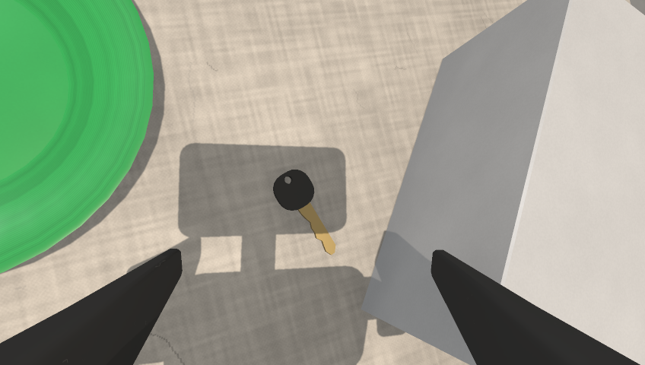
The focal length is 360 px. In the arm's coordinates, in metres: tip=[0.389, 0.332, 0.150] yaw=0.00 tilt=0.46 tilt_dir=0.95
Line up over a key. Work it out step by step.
Key: pixel (300, 201)
Going straight down, the gripper lands at: (278, 252)
Offset right in the image ≈ 0.010 m
Offset up in the image ≈ 0.026 m
Image right, in the arm's axes = (cos(yaw), sin(yaw)) = (cos(0.00), sin(0.00)) = (1.000, 0.000)
Image up, in the arm's axes = (-sin(yaw), cos(yaw)) = (0.000, 1.000)
Move = offset right · image right + offset up · image up = 0.010 · (1.000, 0.000) + 0.026 · (0.000, 1.000) = (0.010, 0.026) m
New position = tip + move = (0.389, 0.332) + (0.010, 0.026) = (0.399, 0.358) m
Length of the move = √(0.010² + 0.026²) = 0.028 m
Lined up before the move (within 0.02 m)? 0.028 ≥ 0.02, so no
